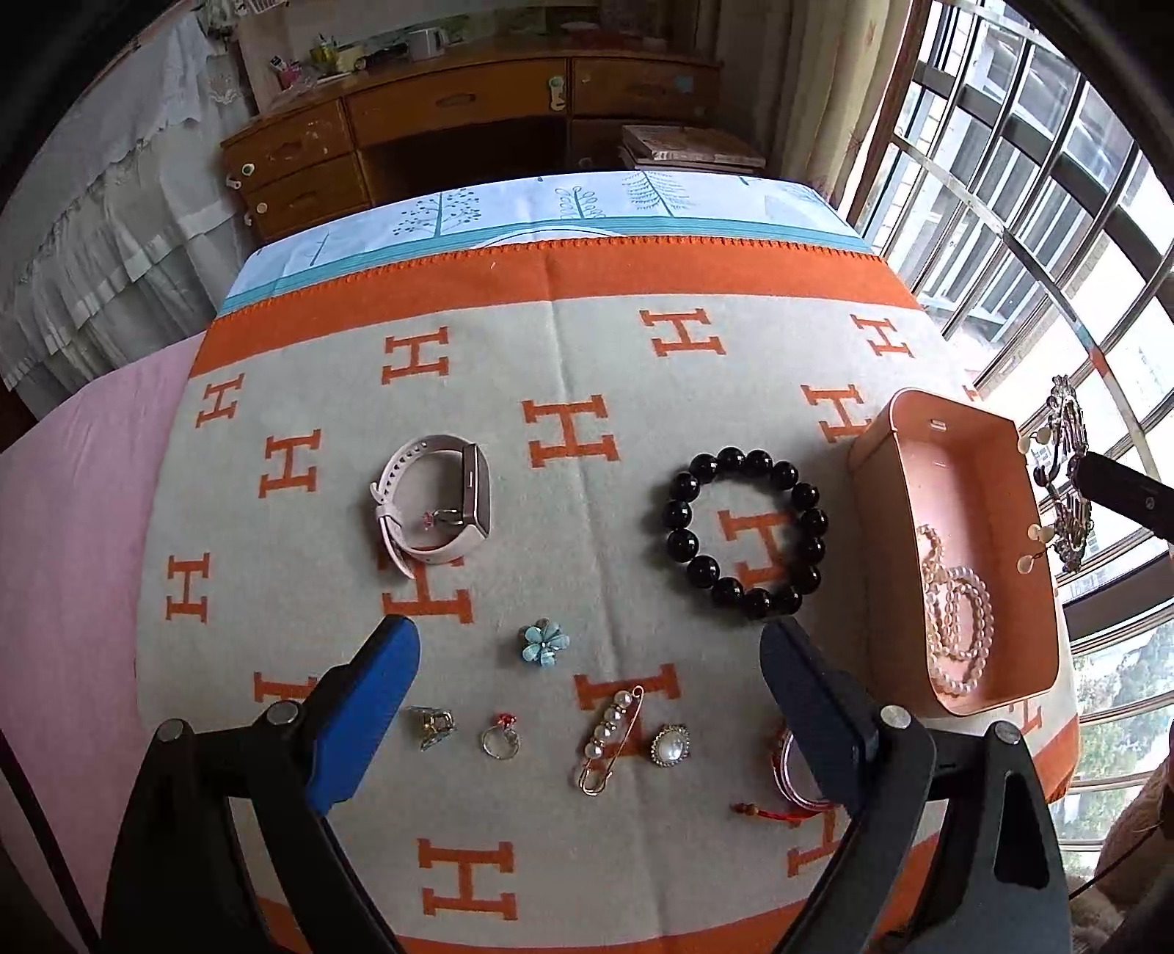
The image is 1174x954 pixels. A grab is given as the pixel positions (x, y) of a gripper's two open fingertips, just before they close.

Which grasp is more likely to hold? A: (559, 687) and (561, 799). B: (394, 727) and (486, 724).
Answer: B

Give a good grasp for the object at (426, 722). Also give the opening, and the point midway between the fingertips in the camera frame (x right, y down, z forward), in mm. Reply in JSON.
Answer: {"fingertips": [[428, 681], [447, 762]], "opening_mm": 39, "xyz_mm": [-66, 100, 176]}

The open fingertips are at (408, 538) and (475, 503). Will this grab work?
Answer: No

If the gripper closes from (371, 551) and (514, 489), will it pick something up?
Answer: Yes

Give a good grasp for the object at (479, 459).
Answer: [[368, 548], [503, 452]]

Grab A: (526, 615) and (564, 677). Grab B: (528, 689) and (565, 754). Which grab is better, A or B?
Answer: A

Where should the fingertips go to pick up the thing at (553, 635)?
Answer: [[507, 674], [584, 620]]

